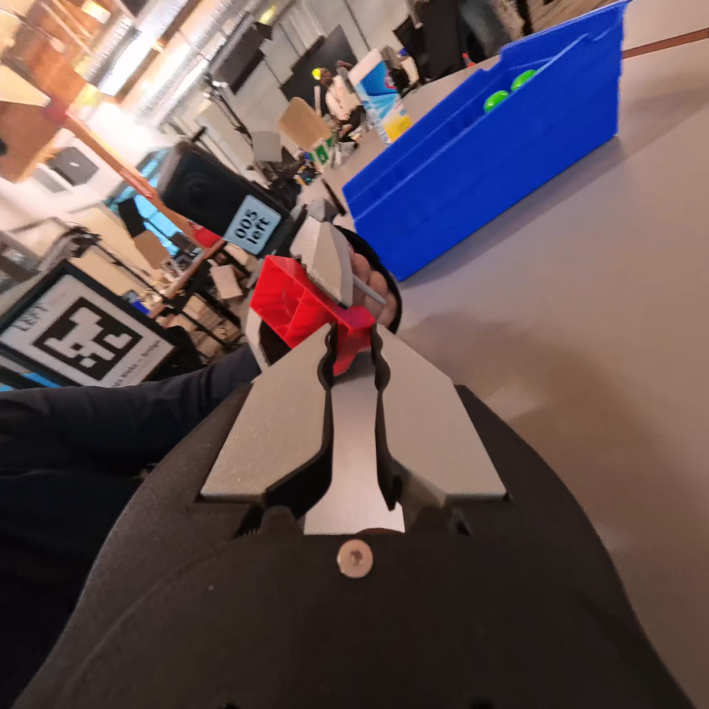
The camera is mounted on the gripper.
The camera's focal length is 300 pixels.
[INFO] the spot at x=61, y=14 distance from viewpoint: 3035 mm
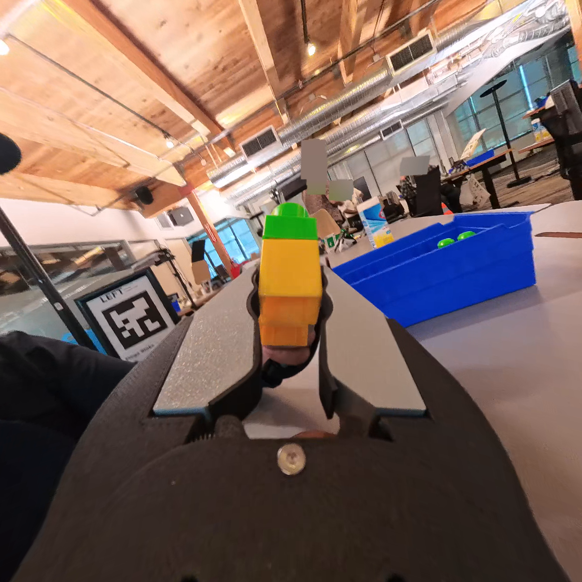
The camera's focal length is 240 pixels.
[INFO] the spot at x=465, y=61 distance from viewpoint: 4909 mm
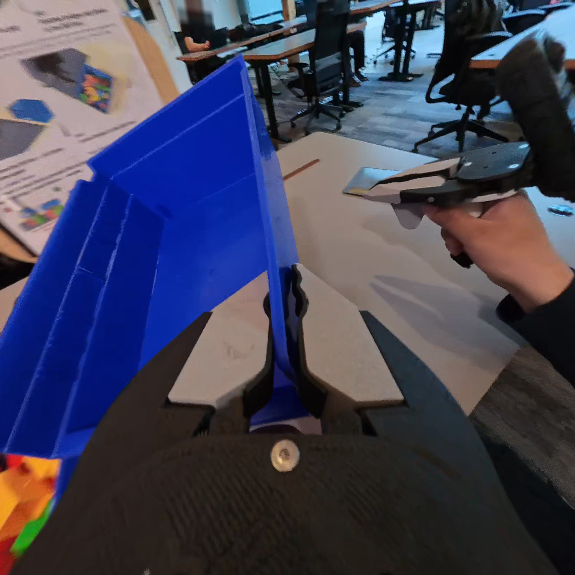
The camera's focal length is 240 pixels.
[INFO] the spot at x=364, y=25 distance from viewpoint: 2397 mm
